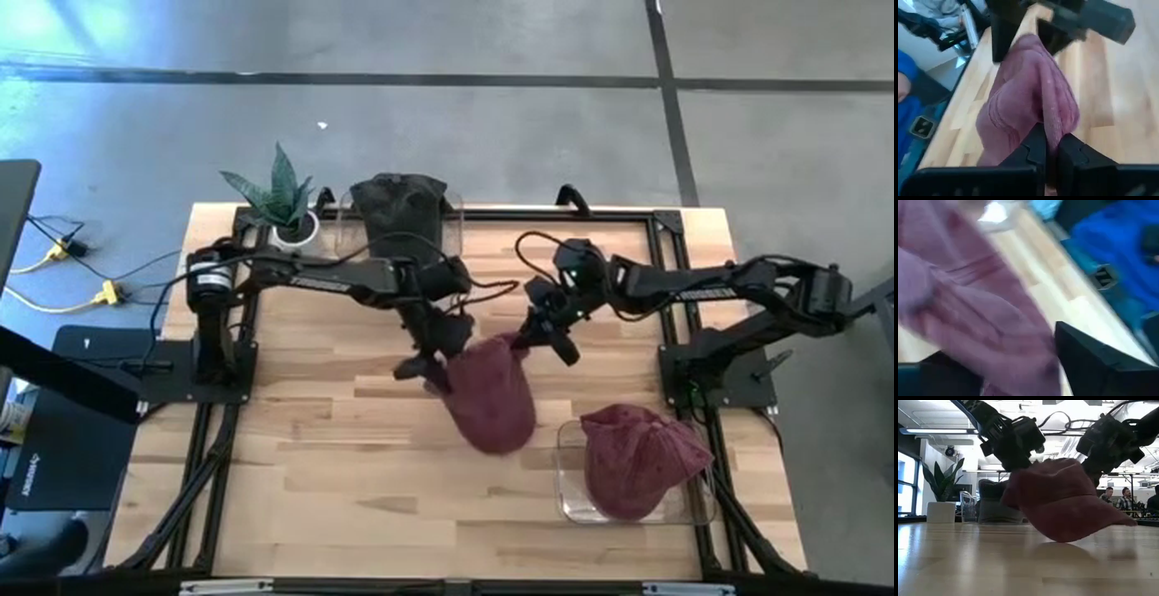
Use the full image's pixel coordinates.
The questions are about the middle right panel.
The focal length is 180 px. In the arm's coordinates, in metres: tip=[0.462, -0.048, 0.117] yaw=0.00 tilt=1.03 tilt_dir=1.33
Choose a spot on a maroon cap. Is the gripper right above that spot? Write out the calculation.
Maroon cap: pixel (961, 309)
Spot straight below the gripper: (982, 373)
Offset right in the picture ≈ -0.042 m
Offset up in the picture ≈ 0.003 m
Picture right, in the arm's axes = (cos(yaw), sin(yaw)) = (cos(0.00), sin(0.00)) = (1.000, 0.000)
Picture up, in the arm's axes = (-sin(yaw), cos(yaw)) = (0.000, 1.000)
Move = offset right × picture right + offset up × picture up = -0.042 × (1.000, 0.000) + 0.003 × (0.000, 1.000) = (-0.042, 0.003) m
Goal = tip + move = (0.462, -0.048) + (-0.042, 0.003) = (0.420, -0.045) m
Distance to move = √((-0.042)² + 0.003²) = 0.042 m
Lined up (within 0.02 m)? 0.042 ≥ 0.02, so no
